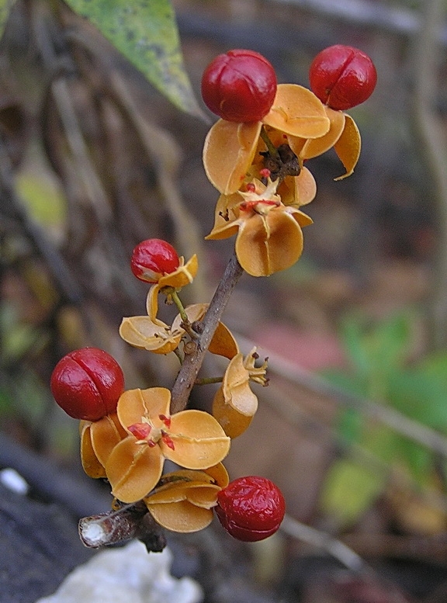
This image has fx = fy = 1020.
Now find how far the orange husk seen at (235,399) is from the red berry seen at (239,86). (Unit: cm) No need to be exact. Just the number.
3
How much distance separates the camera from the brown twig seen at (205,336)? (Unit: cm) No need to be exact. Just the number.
11
